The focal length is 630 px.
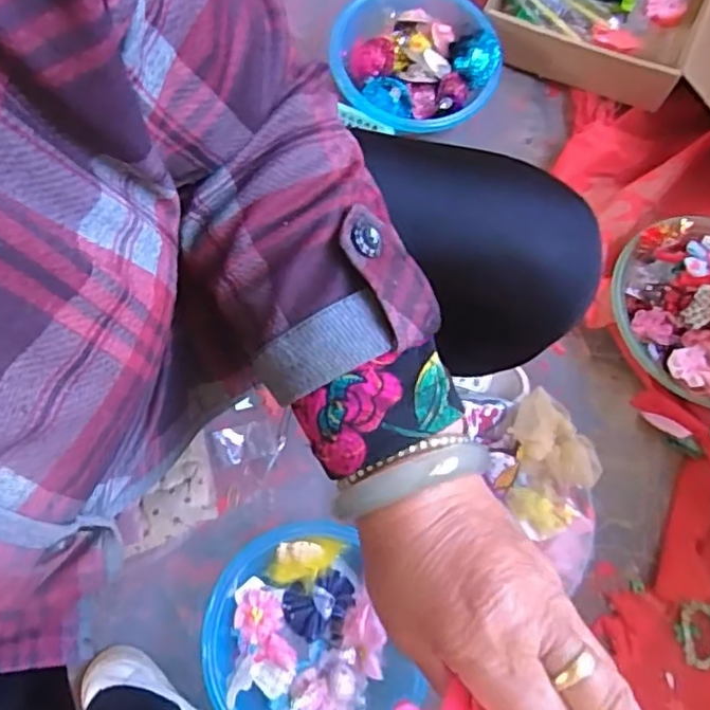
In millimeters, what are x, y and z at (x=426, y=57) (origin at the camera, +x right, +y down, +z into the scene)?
(95, -398, 821)

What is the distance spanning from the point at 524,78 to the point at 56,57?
0.89 meters

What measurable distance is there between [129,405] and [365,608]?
525mm

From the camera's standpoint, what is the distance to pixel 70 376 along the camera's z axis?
206 millimetres

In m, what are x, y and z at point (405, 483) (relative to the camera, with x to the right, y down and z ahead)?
(0.020, 0.053, 0.275)

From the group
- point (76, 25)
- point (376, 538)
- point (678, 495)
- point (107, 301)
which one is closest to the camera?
point (76, 25)

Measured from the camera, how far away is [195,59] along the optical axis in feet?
0.71

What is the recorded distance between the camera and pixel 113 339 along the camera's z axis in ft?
0.72

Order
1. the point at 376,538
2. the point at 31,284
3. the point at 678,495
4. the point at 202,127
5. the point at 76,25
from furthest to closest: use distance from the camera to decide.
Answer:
the point at 678,495
the point at 376,538
the point at 202,127
the point at 31,284
the point at 76,25

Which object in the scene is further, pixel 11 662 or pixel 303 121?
pixel 11 662

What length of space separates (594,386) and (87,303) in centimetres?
74.9

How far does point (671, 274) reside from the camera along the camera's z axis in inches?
30.78

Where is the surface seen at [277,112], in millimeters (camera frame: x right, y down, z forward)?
(-36, -113, 282)

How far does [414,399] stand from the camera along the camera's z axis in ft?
0.92

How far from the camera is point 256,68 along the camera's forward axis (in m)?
0.25

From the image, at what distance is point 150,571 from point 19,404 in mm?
591

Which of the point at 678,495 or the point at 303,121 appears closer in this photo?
the point at 303,121

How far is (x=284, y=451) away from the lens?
2.530 feet

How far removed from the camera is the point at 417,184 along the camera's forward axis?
364 millimetres

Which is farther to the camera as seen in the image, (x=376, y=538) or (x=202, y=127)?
(x=376, y=538)

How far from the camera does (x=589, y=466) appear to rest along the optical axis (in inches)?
27.65

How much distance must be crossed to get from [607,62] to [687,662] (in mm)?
729

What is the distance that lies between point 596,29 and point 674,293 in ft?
1.33
